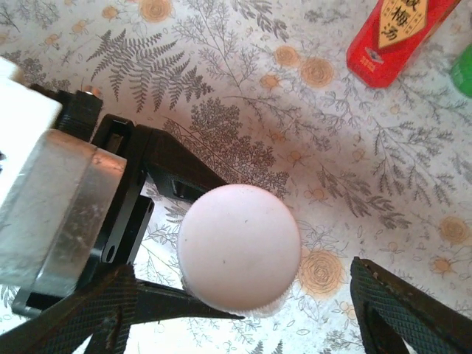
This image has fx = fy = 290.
1. First claim: the white cap at (240, 243) is not nearer the camera than the red bottle at (397, 26). Second claim: the red bottle at (397, 26) is not nearer the camera than the white cap at (240, 243). Which is mistaken, the first claim or the second claim? Return JSON.
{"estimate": "the first claim"}
2. Suppose the image is mirrored so that its left and right trade places. Is the red bottle at (397, 26) then on the left or right side? Return JSON.
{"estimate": "left"}
3. Which piece, right or left, would the red bottle at (397, 26) land in if the picture were sliced top to bottom at a point between the white cap at (240, 243) and the red bottle at (397, 26)? Return JSON.
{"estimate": "right"}
4. Swinging the camera right or left would put the green bottle at (461, 73) closer to the centre of view. Which is it? Return JSON.
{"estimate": "right"}
5. To pass between the white cap at (240, 243) and the green bottle at (461, 73) without going around either, which side of the white cap at (240, 243) should the fingers skim past, right or left? Return JSON.
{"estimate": "right"}
